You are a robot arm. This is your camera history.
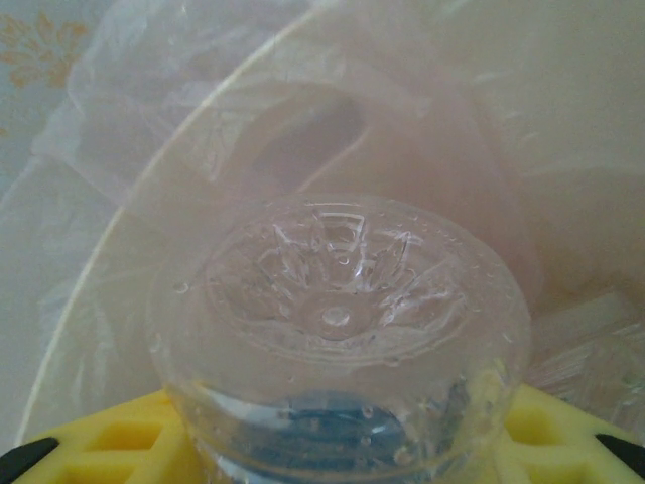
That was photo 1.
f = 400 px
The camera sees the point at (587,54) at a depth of one hundred eight millimetres.
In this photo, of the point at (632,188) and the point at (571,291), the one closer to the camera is the point at (632,188).
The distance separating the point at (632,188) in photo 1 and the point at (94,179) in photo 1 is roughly one hundred ninety millimetres.
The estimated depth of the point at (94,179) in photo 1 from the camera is one hundred eight millimetres.
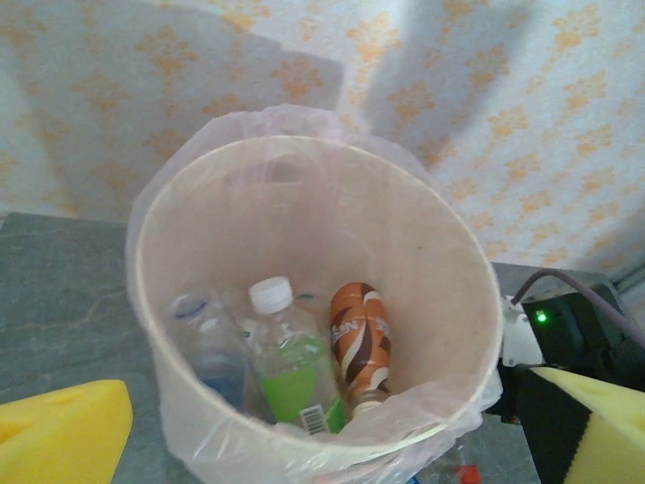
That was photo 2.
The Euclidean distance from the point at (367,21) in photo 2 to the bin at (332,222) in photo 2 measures two hundred twelve millimetres.
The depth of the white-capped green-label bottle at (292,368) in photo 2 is three hundred seven millimetres.
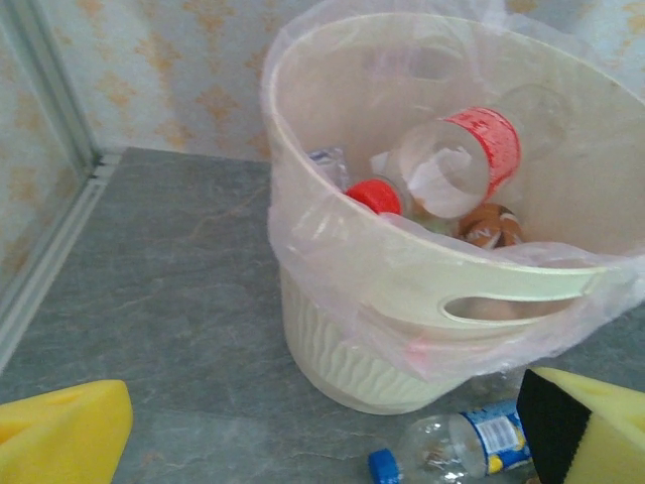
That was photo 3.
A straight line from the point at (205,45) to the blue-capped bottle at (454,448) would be five hundred thirty millimetres long.
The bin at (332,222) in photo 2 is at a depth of four hundred twenty-one millimetres.
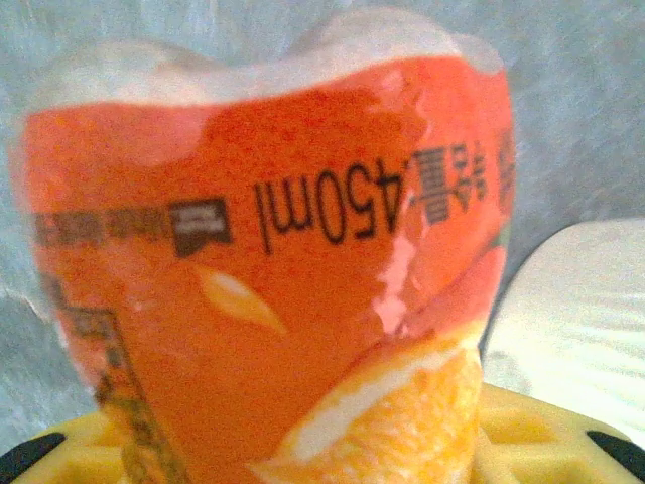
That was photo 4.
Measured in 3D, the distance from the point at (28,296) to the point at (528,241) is two hundred sixty-one millimetres.
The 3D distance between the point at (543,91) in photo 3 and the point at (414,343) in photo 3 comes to two hundred forty-four millimetres.
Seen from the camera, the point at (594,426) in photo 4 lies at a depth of sixty-four millimetres.
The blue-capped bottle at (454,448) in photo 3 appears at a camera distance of three hundred fifty-six millimetres.
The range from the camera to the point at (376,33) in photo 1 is one hundred six millimetres.
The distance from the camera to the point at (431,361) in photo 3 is two hundred twenty-five millimetres.
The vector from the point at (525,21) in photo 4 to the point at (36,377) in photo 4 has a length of three hundred ten millimetres.
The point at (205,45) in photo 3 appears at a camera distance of four hundred ninety-nine millimetres.
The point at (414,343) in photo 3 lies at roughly two hundred twenty-nine millimetres from the camera.
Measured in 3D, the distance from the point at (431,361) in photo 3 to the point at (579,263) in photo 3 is ninety-one millimetres.
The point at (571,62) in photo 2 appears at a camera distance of four hundred sixty-two millimetres.
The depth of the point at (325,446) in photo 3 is three hundred ninety millimetres.
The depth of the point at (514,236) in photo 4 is two hundred forty-four millimetres.
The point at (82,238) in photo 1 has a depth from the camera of one hundred twelve millimetres.
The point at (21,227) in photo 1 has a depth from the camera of one hundred five millimetres.
